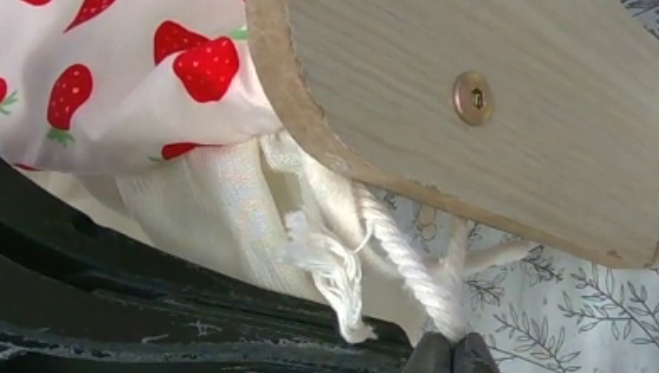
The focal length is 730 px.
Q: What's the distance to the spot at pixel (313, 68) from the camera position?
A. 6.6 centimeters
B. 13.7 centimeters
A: B. 13.7 centimeters
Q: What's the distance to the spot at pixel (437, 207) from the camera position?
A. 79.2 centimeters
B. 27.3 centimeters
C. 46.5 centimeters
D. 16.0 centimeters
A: D. 16.0 centimeters
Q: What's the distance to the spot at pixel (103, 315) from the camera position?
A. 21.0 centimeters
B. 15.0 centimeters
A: B. 15.0 centimeters
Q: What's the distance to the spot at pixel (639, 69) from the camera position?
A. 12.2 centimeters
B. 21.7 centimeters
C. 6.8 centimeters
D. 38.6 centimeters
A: B. 21.7 centimeters
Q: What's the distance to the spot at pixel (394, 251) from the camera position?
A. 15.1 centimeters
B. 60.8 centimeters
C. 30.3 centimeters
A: A. 15.1 centimeters
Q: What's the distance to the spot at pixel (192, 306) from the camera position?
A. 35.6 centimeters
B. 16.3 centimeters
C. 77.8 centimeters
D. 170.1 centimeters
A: B. 16.3 centimeters
